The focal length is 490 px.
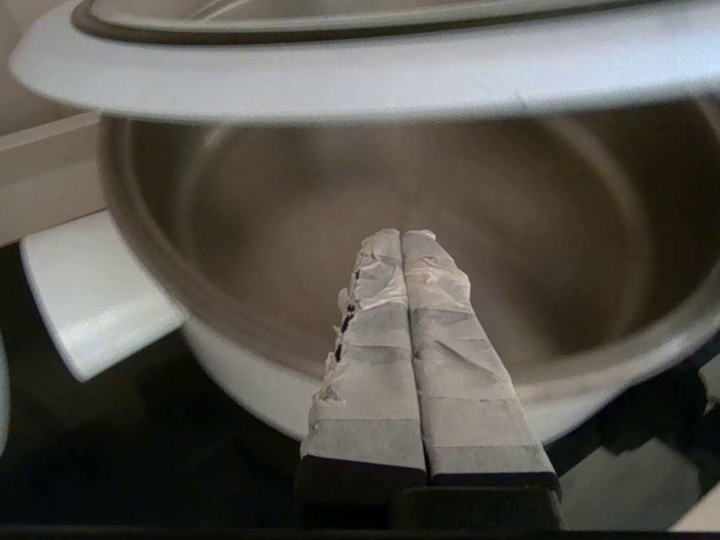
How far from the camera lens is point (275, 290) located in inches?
11.89

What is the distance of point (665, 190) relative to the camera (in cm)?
29.3

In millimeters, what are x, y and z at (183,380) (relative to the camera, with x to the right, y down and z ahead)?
(-97, 61, 267)

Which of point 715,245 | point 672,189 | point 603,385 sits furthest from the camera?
point 672,189

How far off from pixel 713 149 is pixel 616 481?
0.188m

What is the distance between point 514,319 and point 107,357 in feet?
0.733

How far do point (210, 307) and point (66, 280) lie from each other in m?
0.070

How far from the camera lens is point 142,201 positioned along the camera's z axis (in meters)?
0.214

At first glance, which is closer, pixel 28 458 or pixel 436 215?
pixel 28 458

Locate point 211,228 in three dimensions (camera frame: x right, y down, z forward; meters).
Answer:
(-0.094, -0.026, 0.308)

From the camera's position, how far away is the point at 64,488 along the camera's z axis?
0.231 m

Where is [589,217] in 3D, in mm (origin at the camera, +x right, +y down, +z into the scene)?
(157, -36, 334)

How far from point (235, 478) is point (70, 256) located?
0.129 m

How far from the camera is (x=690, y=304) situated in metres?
0.185

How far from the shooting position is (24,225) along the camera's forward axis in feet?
1.072

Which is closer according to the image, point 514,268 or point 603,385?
point 603,385

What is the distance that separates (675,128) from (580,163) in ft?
0.222

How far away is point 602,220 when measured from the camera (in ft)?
1.078

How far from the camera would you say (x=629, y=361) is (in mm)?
168

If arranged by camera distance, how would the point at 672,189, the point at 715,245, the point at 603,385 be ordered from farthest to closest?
the point at 672,189
the point at 715,245
the point at 603,385

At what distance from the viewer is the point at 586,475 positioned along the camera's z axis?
0.271 metres

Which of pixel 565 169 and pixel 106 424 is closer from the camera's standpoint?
pixel 106 424

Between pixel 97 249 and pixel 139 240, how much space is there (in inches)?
0.97
